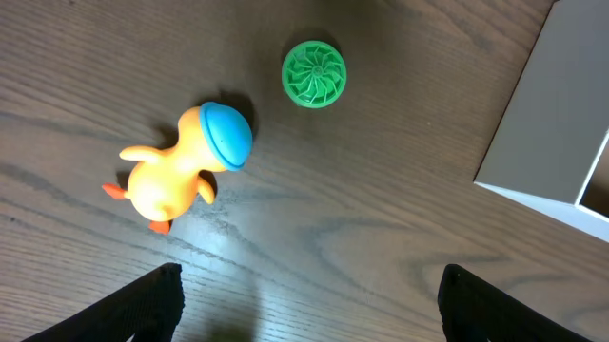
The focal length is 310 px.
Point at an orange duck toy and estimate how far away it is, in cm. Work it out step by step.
Location: (171, 180)
Edge pixels: (131, 201), (246, 123)
Size in the image = sqrt((246 - 131)^2 + (201 - 123)^2) = 139 px
Real size: about 9.9 cm
Depth = focal length * real size / size in the image = 310 * 9.9 / 139 = 22.1 cm
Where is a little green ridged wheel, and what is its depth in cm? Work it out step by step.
Location: (314, 73)
Edge pixels: (314, 40), (314, 107)
Size in the image = 107 - 40 = 67 px
Real size: about 5.2 cm
Depth = focal length * real size / size in the image = 310 * 5.2 / 67 = 24.1 cm
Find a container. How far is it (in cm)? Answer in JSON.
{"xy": [558, 113], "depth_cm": 21.4}
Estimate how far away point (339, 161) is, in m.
0.279
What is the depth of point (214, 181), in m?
0.265
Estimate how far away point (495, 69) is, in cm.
28.9
